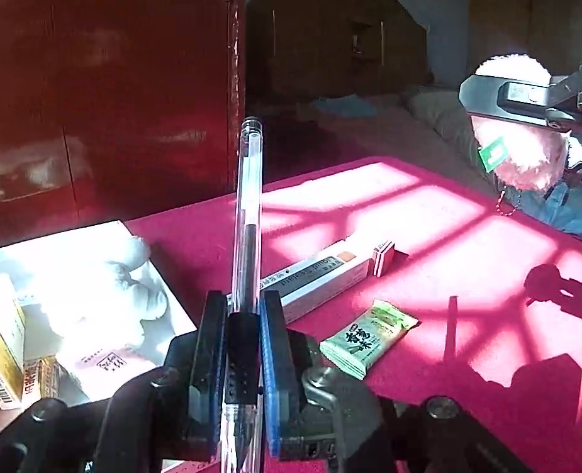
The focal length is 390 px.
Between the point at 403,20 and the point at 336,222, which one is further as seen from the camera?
the point at 403,20

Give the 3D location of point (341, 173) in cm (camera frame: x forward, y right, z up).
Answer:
(69.1, 9.2, 11.1)

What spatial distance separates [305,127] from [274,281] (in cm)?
142.5

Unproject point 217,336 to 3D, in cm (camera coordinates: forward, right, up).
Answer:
(9.4, -1.8, -2.5)

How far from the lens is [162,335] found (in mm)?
340

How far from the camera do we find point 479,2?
9.903 ft

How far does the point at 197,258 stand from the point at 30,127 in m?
0.27

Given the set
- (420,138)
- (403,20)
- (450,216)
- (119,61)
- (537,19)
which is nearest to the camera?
(119,61)

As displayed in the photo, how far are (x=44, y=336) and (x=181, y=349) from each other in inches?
12.17

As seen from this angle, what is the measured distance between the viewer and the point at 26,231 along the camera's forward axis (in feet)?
1.41

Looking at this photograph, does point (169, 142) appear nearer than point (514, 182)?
No

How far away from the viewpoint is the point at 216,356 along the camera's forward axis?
0.09m

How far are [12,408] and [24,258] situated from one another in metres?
0.20

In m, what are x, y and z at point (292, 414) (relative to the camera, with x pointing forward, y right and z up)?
(0.071, 0.001, -0.035)

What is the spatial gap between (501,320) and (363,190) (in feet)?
1.09

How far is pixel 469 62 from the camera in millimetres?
3351

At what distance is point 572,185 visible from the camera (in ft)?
3.75

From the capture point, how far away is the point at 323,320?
1.244ft

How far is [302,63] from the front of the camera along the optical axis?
1991 millimetres

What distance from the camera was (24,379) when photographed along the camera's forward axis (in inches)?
9.43

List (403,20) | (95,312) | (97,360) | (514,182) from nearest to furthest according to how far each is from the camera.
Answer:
1. (514,182)
2. (97,360)
3. (95,312)
4. (403,20)

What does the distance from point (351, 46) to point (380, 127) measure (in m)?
0.73

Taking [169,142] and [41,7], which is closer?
[41,7]
